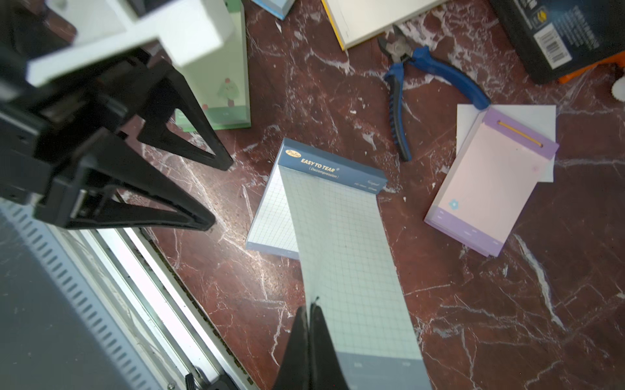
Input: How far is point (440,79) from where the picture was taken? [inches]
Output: Estimated at 11.1 inches.
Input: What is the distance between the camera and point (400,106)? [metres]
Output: About 0.265 metres from the camera.
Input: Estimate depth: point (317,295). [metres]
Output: It's about 0.105 metres away.
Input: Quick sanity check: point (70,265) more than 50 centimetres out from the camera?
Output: No
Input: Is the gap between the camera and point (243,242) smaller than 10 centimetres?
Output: No
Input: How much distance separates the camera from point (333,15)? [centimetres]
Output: Roughly 27.1 centimetres from the viewpoint.
